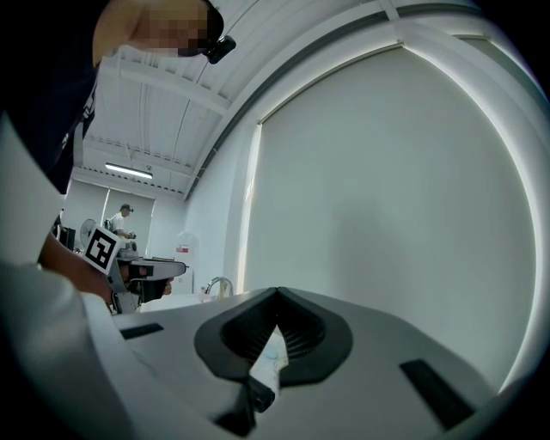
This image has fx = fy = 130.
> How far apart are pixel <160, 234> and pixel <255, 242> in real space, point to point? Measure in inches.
~162.8 in
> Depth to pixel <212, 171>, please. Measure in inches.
~69.0 in
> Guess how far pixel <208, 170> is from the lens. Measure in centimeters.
~205.7 cm
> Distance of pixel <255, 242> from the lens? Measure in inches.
~35.9 in
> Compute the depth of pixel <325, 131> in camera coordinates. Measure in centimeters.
~66.5 cm
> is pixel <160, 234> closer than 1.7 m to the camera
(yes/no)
no
